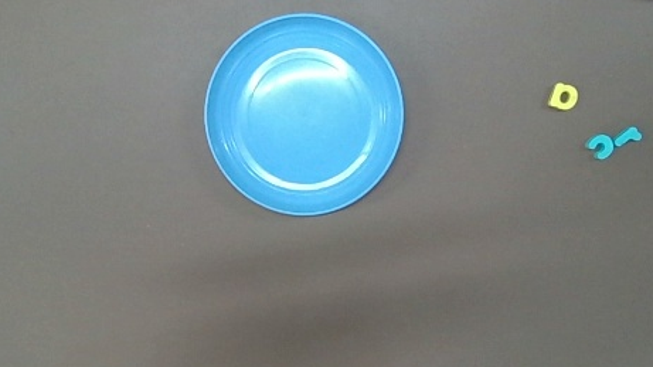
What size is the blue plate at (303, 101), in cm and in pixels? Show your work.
Actual span ≈ 19.9 cm
Opposite edges: (233, 43), (374, 185)
Span in the image = √((374 - 233)² + (185 - 43)²) = 200 px
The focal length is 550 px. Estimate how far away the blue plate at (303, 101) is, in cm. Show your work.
Distance from the camera = focal length × actual span / span in the image = 550 × 19.9 / 200 = 54.7 cm
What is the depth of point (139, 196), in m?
0.591
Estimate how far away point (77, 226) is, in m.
0.599
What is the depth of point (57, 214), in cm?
59.8
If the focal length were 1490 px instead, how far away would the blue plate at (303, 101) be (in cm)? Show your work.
Distance from the camera = focal length × actual span / span in the image = 1490 × 19.9 / 200 = 148.3 cm
